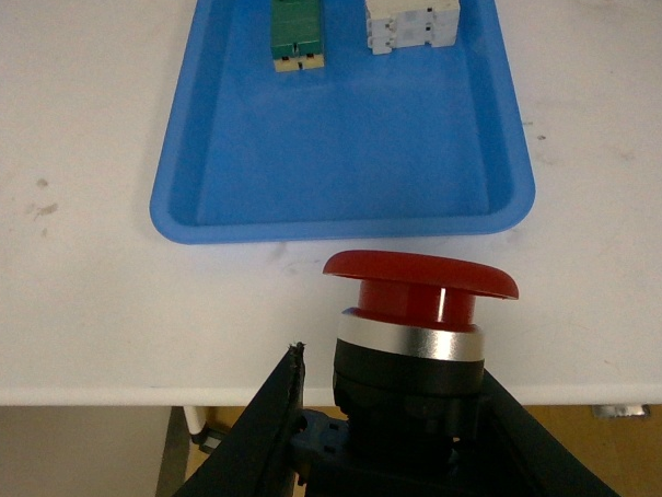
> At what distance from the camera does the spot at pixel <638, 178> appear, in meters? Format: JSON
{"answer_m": 0.311}
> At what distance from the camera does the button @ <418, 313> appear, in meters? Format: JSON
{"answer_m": 0.079}
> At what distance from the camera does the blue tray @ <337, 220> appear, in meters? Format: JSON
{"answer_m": 0.294}
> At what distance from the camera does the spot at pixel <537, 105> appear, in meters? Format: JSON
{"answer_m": 0.348}
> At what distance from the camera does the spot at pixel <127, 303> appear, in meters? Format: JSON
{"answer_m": 0.315}
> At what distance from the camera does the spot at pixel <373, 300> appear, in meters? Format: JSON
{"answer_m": 0.084}
